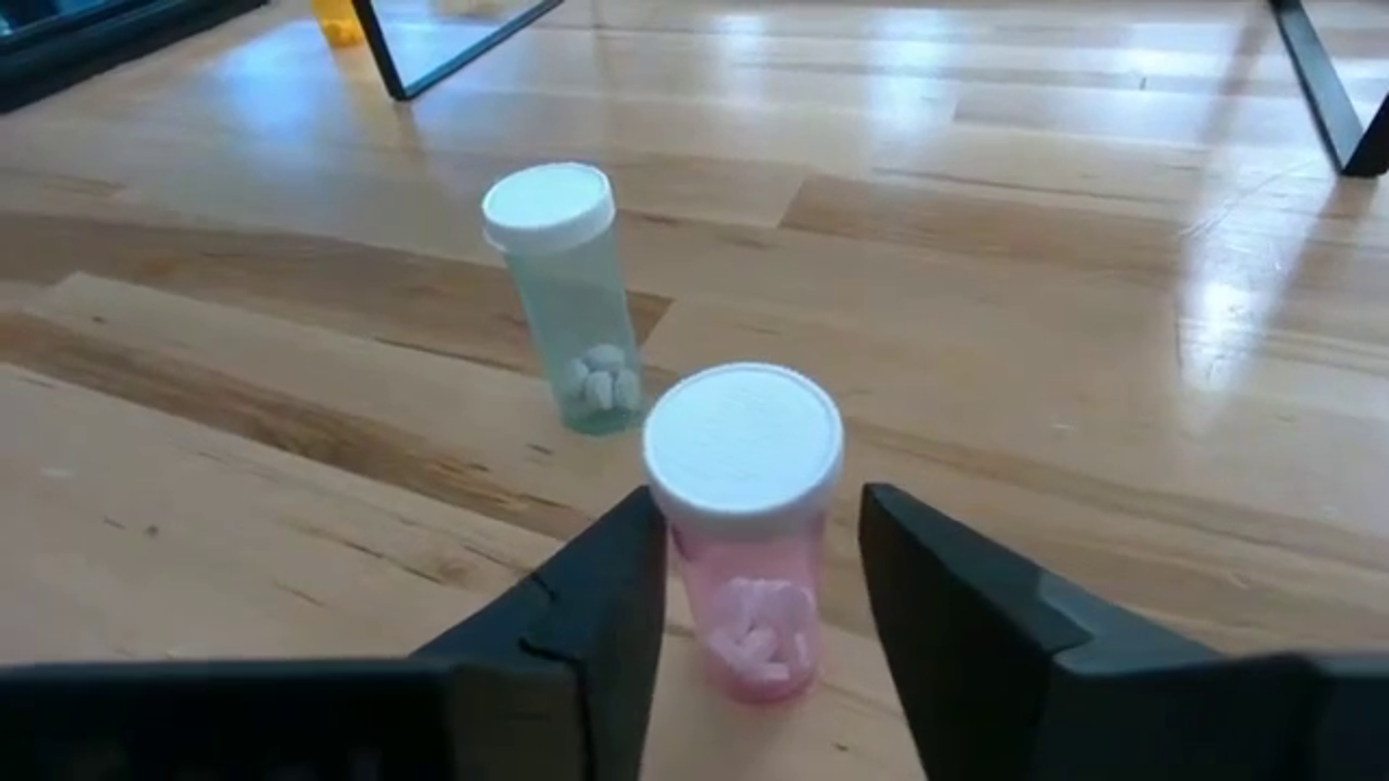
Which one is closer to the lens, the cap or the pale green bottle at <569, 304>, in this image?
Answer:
cap
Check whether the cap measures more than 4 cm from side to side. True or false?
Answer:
false
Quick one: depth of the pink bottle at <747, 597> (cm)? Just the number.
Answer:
10.0
